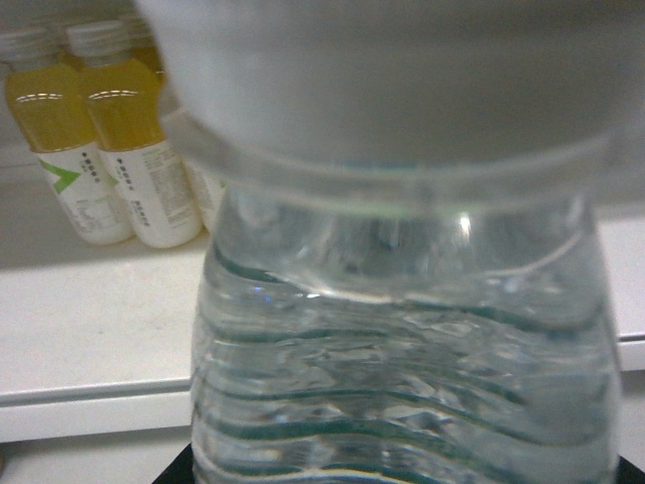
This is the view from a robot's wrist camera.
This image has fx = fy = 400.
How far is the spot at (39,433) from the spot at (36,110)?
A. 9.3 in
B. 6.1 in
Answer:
A. 9.3 in
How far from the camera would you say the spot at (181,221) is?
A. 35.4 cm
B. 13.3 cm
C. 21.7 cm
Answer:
A. 35.4 cm
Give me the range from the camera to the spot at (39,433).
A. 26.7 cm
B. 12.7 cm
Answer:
A. 26.7 cm
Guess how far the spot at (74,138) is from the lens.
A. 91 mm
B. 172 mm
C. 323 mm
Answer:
C. 323 mm
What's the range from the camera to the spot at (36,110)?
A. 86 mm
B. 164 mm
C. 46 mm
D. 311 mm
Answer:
D. 311 mm
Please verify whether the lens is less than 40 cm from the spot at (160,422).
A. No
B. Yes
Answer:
B. Yes
